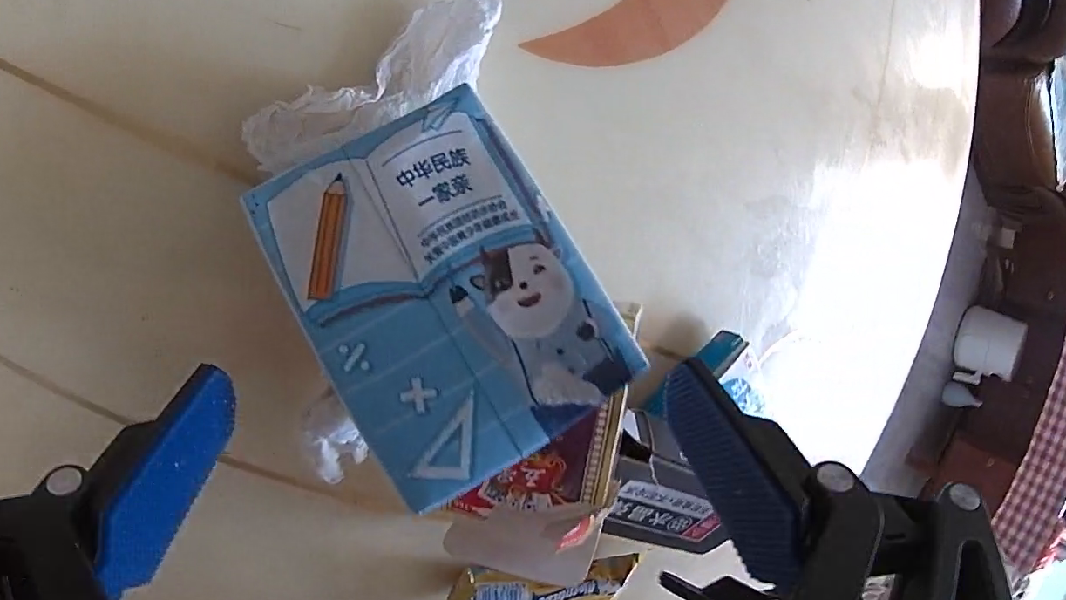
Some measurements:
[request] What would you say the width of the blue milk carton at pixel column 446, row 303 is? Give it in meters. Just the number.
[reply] 0.061
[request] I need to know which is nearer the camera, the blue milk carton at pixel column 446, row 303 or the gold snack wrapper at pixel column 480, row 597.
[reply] blue milk carton
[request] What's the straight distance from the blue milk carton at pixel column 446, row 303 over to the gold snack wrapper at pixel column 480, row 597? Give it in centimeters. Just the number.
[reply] 16.1
